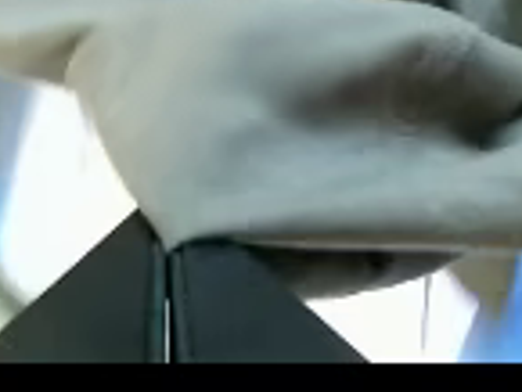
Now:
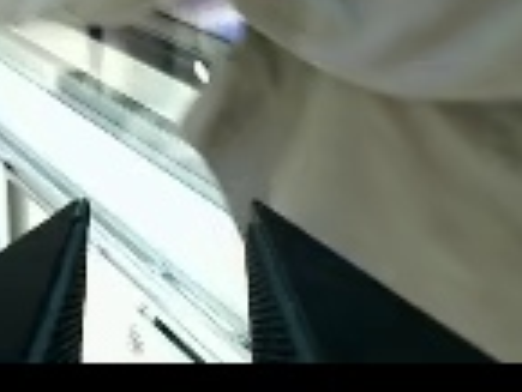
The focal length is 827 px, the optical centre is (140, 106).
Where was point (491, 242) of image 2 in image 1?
out of view
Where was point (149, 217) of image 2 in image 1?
out of view
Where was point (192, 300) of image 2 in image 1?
out of view
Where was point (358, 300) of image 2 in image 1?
on the gripper
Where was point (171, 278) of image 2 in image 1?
out of view
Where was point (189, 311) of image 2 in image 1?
out of view
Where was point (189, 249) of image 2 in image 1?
out of view
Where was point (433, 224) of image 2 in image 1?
out of view
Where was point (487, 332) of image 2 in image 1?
out of view
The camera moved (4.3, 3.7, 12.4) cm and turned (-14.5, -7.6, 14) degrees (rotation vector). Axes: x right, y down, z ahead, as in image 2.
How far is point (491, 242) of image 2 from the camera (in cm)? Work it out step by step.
Same point in image 1: out of view, so can't triangulate
Depth by eye ~ 27.1 cm
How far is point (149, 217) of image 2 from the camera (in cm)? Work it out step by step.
Same point in image 1: out of view, so can't triangulate
Depth by eye ~ 45.5 cm
